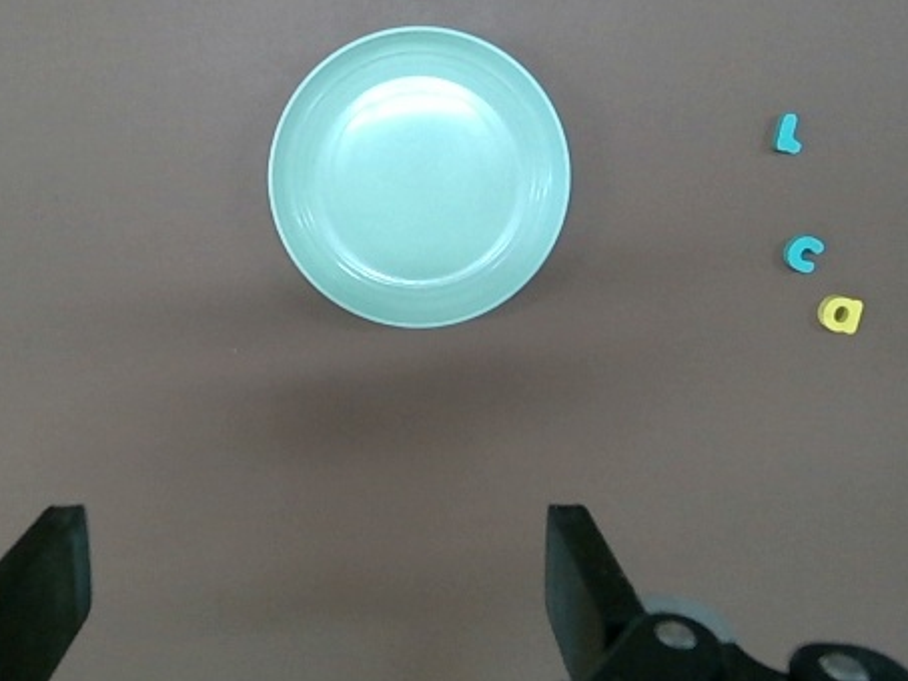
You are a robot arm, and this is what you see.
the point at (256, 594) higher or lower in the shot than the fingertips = lower
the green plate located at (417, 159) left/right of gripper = right
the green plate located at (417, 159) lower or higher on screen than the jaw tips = higher
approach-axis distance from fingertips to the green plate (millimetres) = 368
